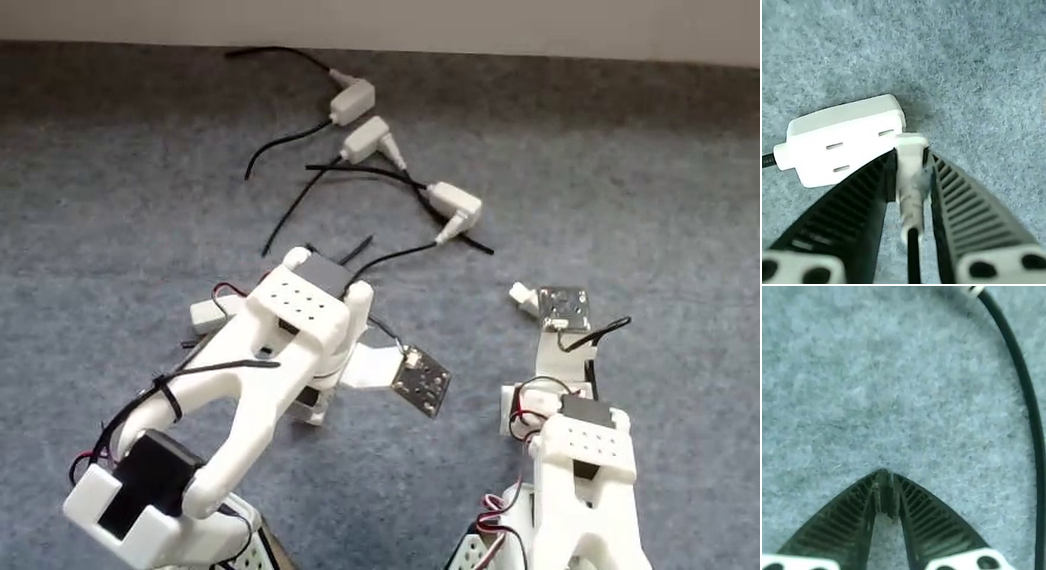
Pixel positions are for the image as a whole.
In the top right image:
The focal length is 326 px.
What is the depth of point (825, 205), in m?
0.095
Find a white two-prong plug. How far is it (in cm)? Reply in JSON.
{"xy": [911, 190], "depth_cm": 12.0}
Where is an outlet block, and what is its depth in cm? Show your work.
Pixel: (843, 139)
Edge pixels: (777, 164), (905, 119)
Span in pixels = sqrt((905 - 777)^2 + (164 - 119)^2) = 136 px
Physical span ≈ 5.6 cm
Depth = focal length * physical span / span in pixels = 326 * 5.6 / 136 = 13.4 cm
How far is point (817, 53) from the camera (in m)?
0.134
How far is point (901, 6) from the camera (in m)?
0.134
